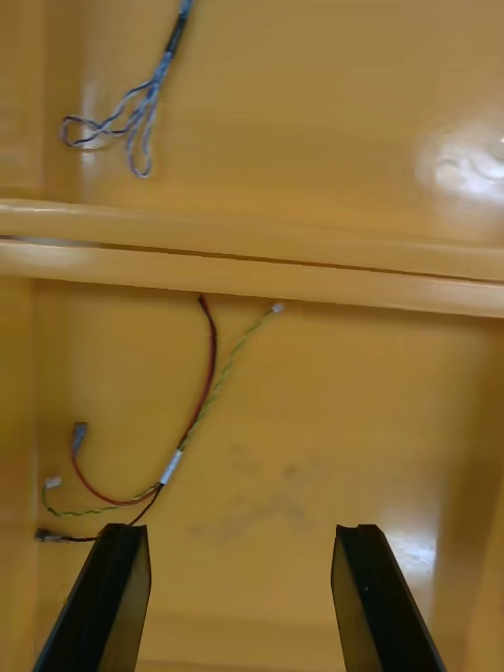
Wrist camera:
For this image, determine the depth of the spot at <426, 138>. (Unit: cm) -> ~22.7 cm
For this image, determine the depth of the spot at <382, 364>. (Unit: cm) -> ~25.2 cm
For this image, determine the depth of the yellow bin at <315, 126>. (Unit: cm) -> ~22.5 cm
For this image, determine the depth of the spot at <461, 563>. (Unit: cm) -> ~27.7 cm
